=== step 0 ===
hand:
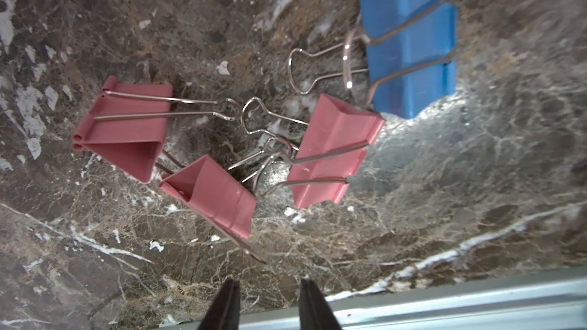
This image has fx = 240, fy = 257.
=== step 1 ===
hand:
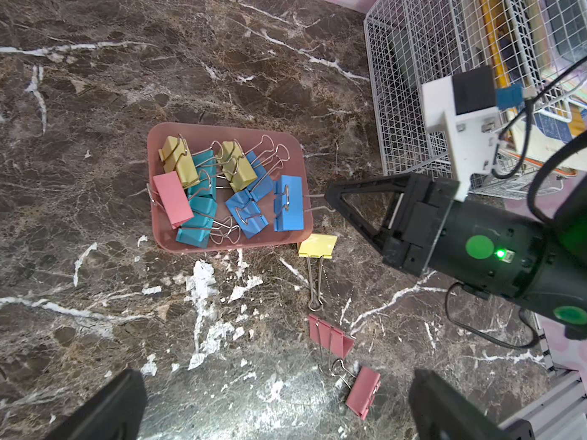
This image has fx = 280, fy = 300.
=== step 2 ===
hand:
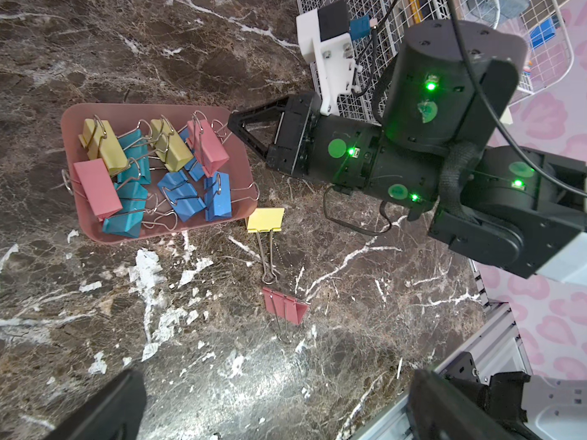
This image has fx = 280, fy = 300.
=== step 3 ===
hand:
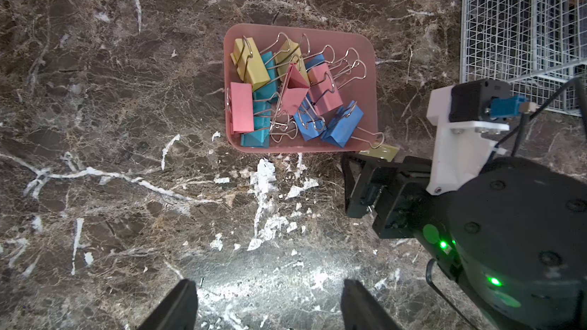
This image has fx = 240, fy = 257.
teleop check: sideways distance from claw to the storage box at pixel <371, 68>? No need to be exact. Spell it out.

Right fourteen centimetres

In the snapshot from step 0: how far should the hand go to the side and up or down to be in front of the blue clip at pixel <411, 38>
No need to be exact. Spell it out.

Right five centimetres, up nine centimetres

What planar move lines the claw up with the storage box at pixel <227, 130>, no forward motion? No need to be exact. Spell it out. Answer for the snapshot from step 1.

Left six centimetres, up three centimetres

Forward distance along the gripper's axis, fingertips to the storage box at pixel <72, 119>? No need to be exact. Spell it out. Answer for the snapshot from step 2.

Twenty-three centimetres

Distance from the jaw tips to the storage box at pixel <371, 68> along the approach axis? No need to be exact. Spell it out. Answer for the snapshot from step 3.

Twenty-nine centimetres

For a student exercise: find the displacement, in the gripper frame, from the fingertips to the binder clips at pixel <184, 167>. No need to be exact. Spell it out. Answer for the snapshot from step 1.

Left ten centimetres, up zero centimetres, forward twenty-four centimetres

